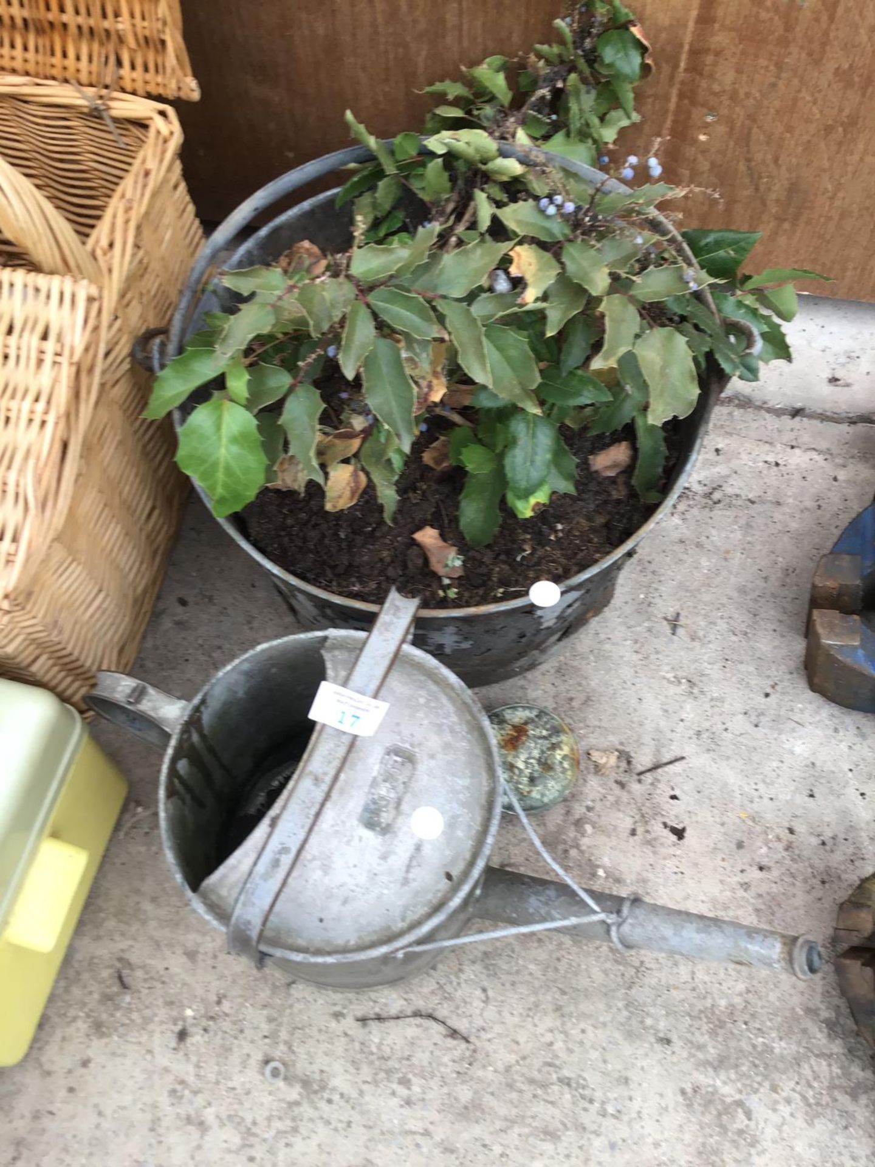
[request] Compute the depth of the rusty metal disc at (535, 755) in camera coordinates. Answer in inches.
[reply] 39.7 in
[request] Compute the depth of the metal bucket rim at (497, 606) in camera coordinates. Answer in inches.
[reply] 32.7 in
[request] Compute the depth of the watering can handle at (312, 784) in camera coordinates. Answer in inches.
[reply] 27.4 in
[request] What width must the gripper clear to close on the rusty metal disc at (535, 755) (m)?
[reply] 0.088 m
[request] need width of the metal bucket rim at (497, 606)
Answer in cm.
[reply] 37.0 cm
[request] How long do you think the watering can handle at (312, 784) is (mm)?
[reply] 221 mm
